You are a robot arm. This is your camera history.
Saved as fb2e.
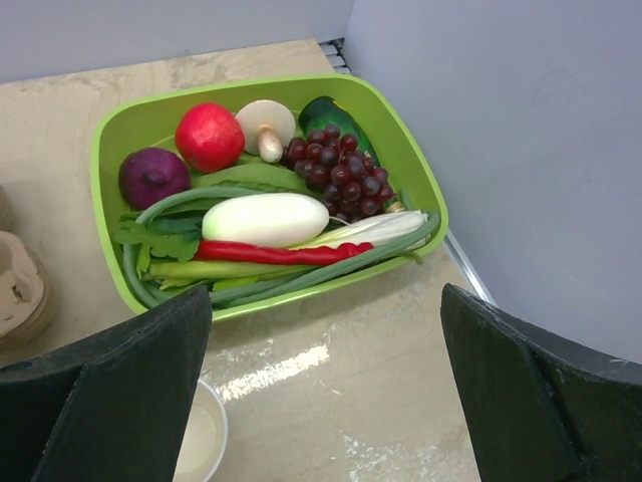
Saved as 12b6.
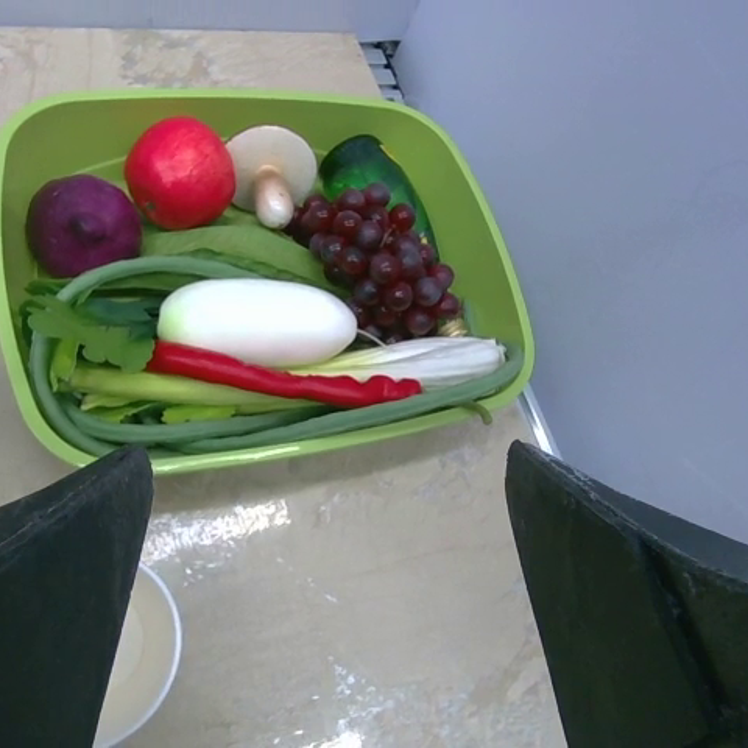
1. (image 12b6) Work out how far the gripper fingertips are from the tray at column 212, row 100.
About 38.9 centimetres straight-line.
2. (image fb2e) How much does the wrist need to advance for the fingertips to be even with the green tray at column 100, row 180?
About 22.1 centimetres along the axis.
